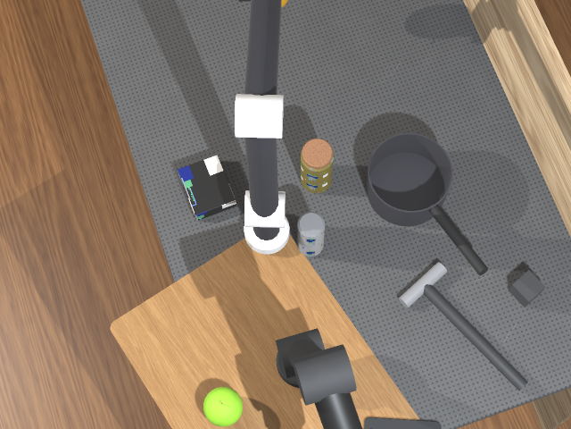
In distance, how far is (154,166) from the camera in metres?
2.423

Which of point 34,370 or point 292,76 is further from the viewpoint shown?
point 34,370

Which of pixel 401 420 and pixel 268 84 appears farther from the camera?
pixel 401 420

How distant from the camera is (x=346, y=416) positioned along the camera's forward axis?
180.3 cm

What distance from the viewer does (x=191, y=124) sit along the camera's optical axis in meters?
2.454

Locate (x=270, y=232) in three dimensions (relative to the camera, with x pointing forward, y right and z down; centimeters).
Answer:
(228.9, -2.9, 3.6)

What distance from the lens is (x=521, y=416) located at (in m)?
3.099

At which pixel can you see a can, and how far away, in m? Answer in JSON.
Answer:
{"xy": [310, 233], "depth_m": 2.230}

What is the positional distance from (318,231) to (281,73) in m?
0.431

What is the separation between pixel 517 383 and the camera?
7.356ft

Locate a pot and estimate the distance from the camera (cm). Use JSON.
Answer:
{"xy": [415, 187], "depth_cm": 239.8}

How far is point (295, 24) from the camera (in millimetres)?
2529

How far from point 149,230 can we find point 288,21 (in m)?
0.968

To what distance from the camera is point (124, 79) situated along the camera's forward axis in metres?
2.490

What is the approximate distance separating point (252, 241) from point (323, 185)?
0.185 meters

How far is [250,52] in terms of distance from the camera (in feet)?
6.365

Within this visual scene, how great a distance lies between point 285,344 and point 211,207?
35.0 cm

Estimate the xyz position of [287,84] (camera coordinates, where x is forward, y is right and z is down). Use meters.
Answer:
(2.482, 0.005, -0.278)

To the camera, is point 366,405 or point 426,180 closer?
point 366,405
